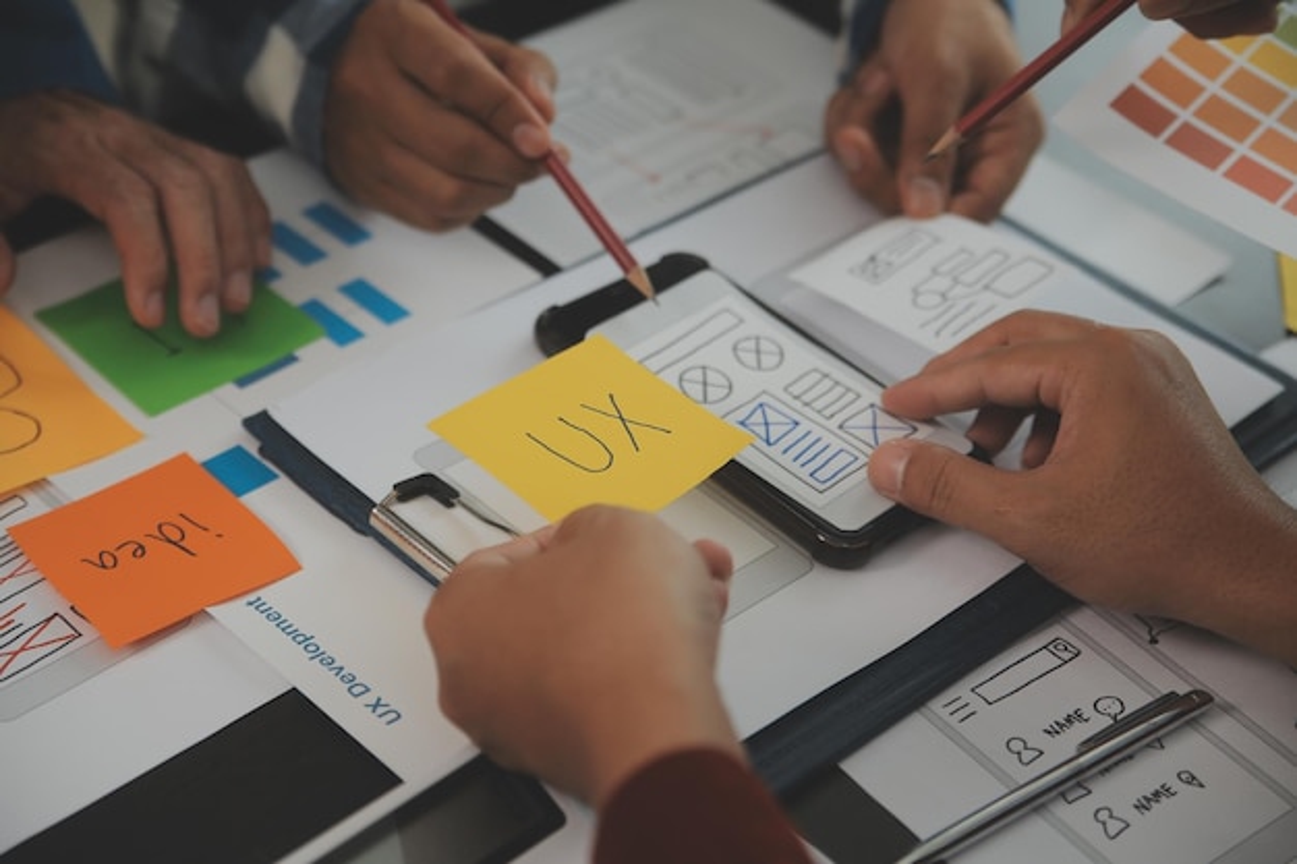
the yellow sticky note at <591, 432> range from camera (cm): 71.9
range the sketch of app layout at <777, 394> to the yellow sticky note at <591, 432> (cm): 7.1
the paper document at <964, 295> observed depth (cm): 81.5
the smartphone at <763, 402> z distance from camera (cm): 74.4
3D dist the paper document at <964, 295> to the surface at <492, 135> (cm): 18.9
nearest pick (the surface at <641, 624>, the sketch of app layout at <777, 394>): surface at <641, 624>
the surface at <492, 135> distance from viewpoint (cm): 83.4
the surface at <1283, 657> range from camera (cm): 68.6
